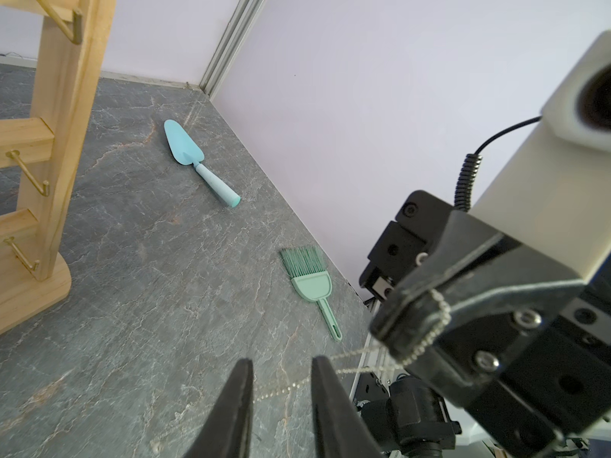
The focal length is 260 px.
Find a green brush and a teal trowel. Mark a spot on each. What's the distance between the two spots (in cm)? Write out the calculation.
Green brush: pixel (309, 275), depth ≈ 54.3 cm
Teal trowel: pixel (186, 151), depth ≈ 50.2 cm
Difference across the image ≈ 33.8 cm
Depth difference = 54.3 − 50.2 = 4.1 cm
Distance = √(difference across the image² + depth difference²) = √(33.8² + 4.1²) = 34.0 cm
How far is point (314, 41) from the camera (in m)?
0.590
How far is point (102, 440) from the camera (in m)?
0.234
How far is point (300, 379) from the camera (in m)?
0.402
